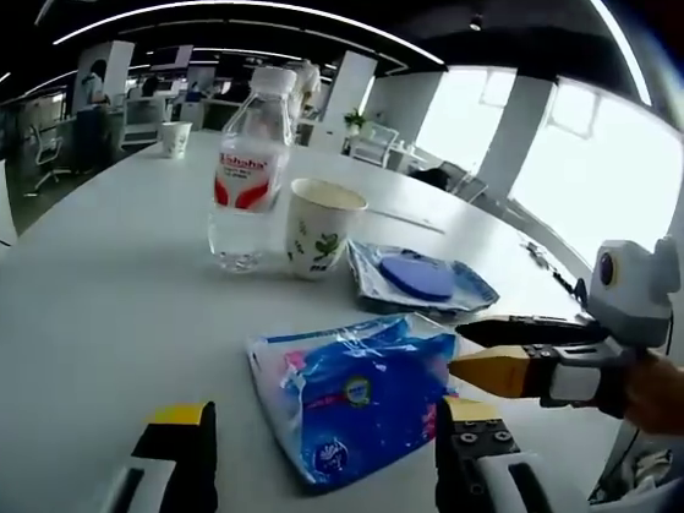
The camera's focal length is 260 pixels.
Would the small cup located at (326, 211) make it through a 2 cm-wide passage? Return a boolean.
false
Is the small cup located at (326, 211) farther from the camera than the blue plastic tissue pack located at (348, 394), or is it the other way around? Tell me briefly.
The small cup, I'd say.
